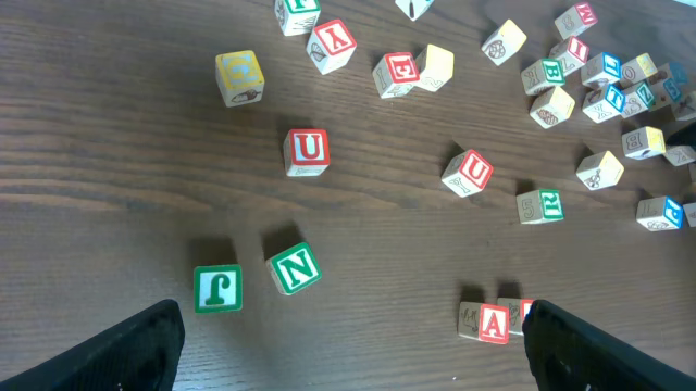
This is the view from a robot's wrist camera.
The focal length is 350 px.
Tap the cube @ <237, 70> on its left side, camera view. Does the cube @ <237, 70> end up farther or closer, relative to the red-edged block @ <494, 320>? Closer.
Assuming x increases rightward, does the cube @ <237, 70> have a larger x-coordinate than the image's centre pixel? No.
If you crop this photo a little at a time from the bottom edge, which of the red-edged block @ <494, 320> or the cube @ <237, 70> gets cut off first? The red-edged block.
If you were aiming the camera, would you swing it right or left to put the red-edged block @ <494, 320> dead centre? Right.
